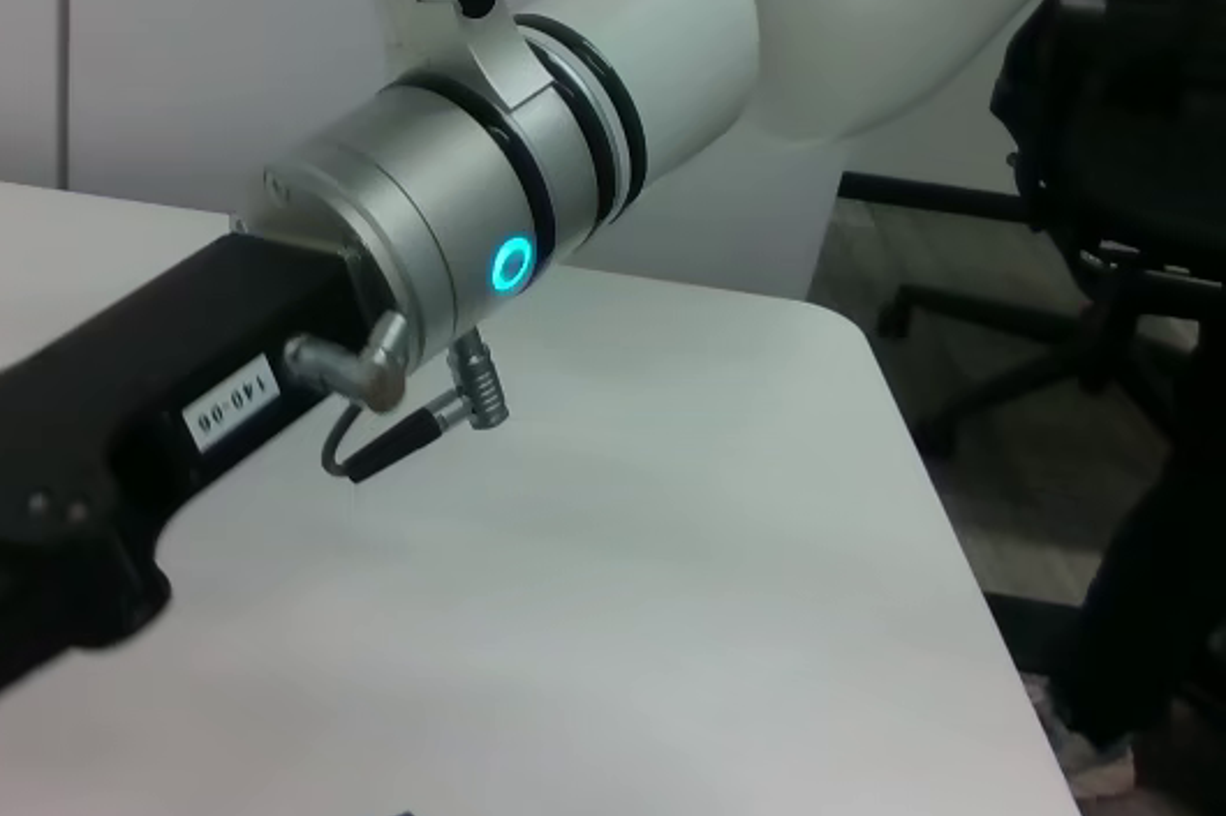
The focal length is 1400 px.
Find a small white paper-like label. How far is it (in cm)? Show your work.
Location: (241, 394)
Edges: (190, 434), (273, 375)
Size in the image = sqrt((273 - 190)**2 + (434 - 375)**2) = 102 px
Physical size ~ 2.0 cm
Distance = focal length * physical size / size in the image = 1400 * 2.0 / 102 = 27.5 cm
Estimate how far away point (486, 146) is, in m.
0.299
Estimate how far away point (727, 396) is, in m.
0.588
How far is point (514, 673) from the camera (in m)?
0.421
